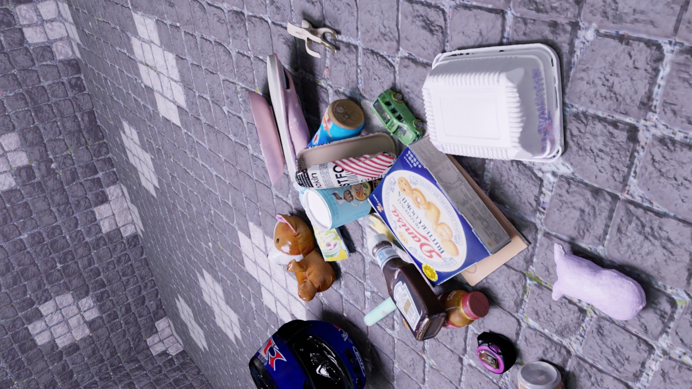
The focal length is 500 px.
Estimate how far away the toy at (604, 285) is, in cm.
58.0
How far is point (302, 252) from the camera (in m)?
1.043
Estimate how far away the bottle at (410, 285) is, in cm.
81.7
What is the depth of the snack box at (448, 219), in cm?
72.6
